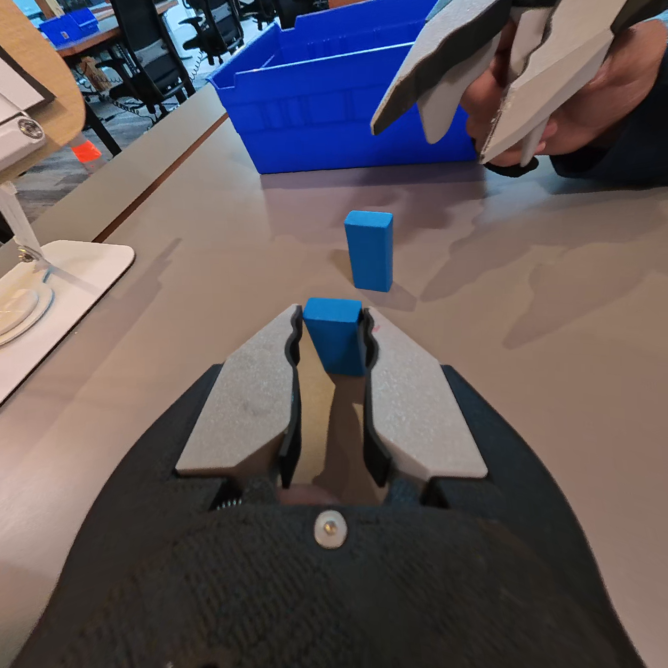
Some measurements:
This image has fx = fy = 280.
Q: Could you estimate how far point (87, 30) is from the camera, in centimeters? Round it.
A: Roughly 189 cm.
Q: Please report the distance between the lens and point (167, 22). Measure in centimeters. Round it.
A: It's about 344 cm away.
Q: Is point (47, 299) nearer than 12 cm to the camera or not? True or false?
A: False.
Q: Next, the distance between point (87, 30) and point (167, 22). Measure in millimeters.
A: 2392 mm
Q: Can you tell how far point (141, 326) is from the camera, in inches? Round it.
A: Depth: 10 in.
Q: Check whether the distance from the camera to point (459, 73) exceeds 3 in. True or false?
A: True.
